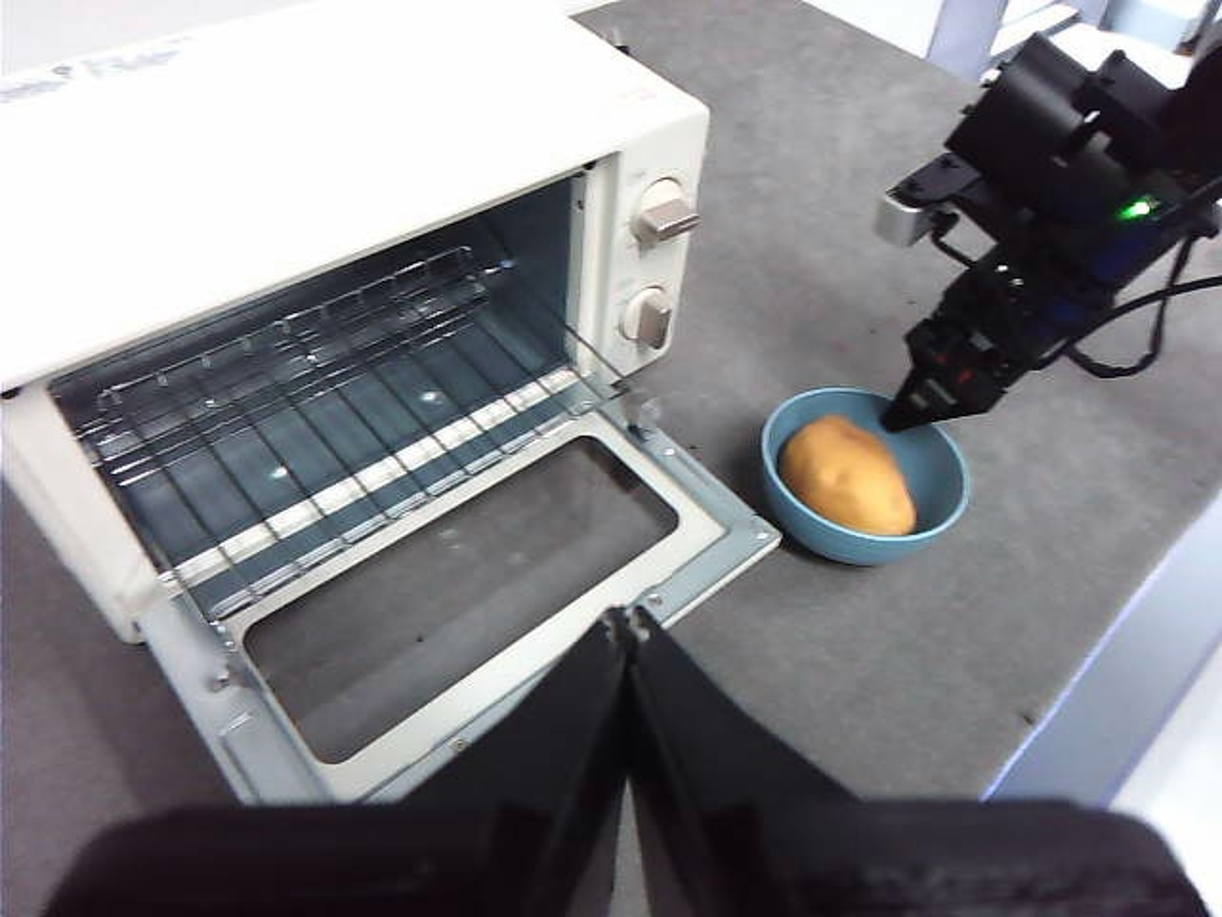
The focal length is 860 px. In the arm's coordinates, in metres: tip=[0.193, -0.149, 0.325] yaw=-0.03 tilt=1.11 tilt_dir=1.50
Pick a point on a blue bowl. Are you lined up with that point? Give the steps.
Blue bowl: at (862, 553)
Where the gripper would land if it went straight down: below the image
Gap right in the image ~ 0.152 m
Gap up in the image ~ 0.235 m
Image right, in the arm's axes = (cos(yaw), sin(yaw)) = (cos(-0.03), sin(-0.03)) = (1.000, -0.030)
Image up, in the arm's axes = (-sin(yaw), cos(yaw)) = (0.030, 1.000)
Move = gap right * image right + gap up * image up = 0.152 * (1.000, -0.030) + 0.235 * (0.030, 1.000) = (0.159, 0.230) m
Target = tip + move = (0.193, -0.149) + (0.159, 0.230) = (0.352, 0.081) m
Length of the move = sqrt(0.159**2 + 0.230**2) = 0.280 m
Lined up (within 0.02 m)? 0.280 >= 0.02, so no
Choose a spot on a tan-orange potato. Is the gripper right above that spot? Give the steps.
Tan-orange potato: at (850, 476)
Where the gripper would land if it went straight down: below the image
Gap right in the image ~ 0.145 m
Gap up in the image ~ 0.268 m
Image right, in the arm's axes = (cos(yaw), sin(yaw)) = (cos(-0.03), sin(-0.03)) = (1.000, -0.030)
Image up, in the arm's axes = (-sin(yaw), cos(yaw)) = (0.030, 1.000)
Move = gap right * image right + gap up * image up = 0.145 * (1.000, -0.030) + 0.268 * (0.030, 1.000) = (0.153, 0.264) m
Target = tip + move = (0.193, -0.149) + (0.153, 0.264) = (0.346, 0.115) m
Length of the move = sqrt(0.153**2 + 0.264**2) = 0.305 m
Lined up (within 0.02 m)? 0.305 >= 0.02, so no
